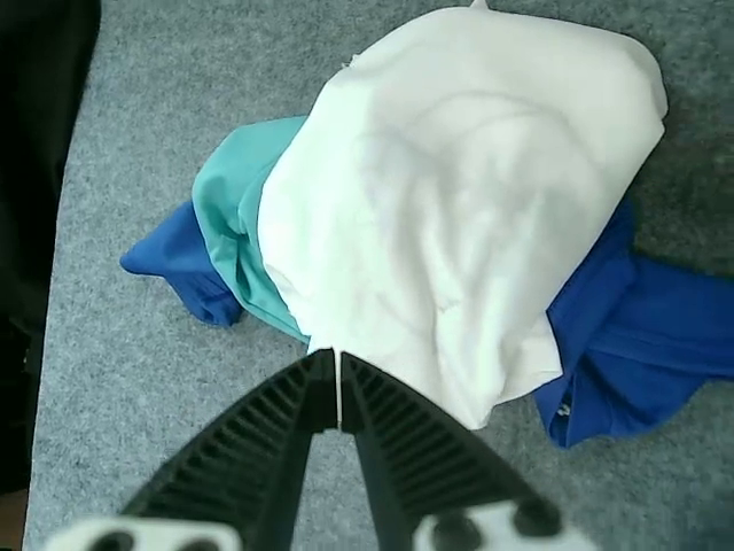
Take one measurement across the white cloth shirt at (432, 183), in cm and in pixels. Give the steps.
True span ≈ 15.8 cm
Edges: (303, 128), (588, 249)
Span in the image = √((588 − 303)² + (249 − 128)²) = 310 px
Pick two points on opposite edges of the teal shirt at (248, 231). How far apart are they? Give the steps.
True span ≈ 11.7 cm
Edges: (248, 125), (249, 313)
Span in the image = √((249 − 248)² + (313 − 125)²) = 188 px
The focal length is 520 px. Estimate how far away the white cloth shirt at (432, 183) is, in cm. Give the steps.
Depth = focal length × true span ÷ span in the image = 520 × 15.8 ÷ 310 = 26.5 cm
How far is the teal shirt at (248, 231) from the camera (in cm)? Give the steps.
Depth = focal length × true span ÷ span in the image = 520 × 11.7 ÷ 188 = 32.4 cm
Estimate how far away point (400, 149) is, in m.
0.245
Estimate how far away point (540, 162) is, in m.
0.243
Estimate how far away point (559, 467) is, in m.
0.275
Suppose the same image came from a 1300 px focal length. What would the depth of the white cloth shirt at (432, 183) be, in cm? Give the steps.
Depth = focal length × true span ÷ span in the image = 1300 × 15.8 ÷ 310 = 66.3 cm
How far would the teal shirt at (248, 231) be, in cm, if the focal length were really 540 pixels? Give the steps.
Depth = focal length × true span ÷ span in the image = 540 × 11.7 ÷ 188 = 33.6 cm
